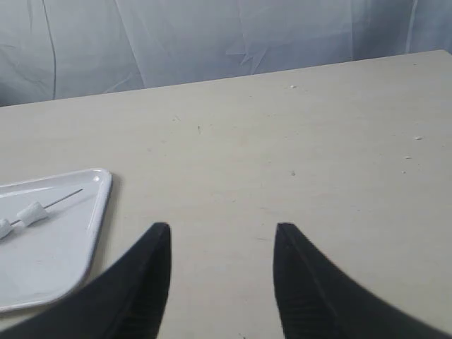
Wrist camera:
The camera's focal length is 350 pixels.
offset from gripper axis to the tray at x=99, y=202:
left 14.7cm and down 12.8cm
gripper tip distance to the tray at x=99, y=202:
33.5cm
